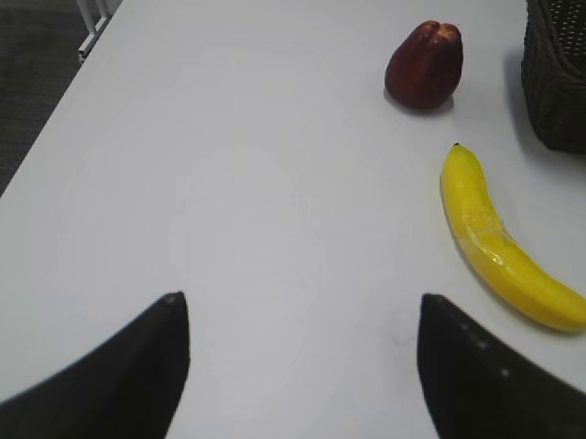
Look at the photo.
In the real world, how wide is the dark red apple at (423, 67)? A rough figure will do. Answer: 7 cm
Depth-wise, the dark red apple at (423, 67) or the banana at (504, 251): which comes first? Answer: the banana
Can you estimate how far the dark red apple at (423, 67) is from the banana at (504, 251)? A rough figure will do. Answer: 20 cm
